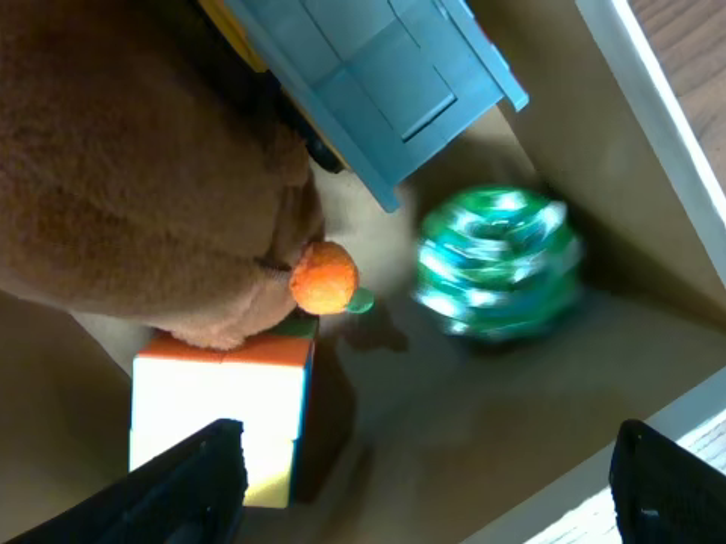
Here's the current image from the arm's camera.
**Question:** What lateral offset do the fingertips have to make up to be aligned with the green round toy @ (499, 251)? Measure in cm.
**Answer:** Right: 2.9 centimetres

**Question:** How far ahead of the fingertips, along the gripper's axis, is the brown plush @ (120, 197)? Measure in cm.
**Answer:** 3.0 centimetres

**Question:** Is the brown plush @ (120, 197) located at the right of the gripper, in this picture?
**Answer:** Nope

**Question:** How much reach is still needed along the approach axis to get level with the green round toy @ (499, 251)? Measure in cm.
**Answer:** 9.3 centimetres

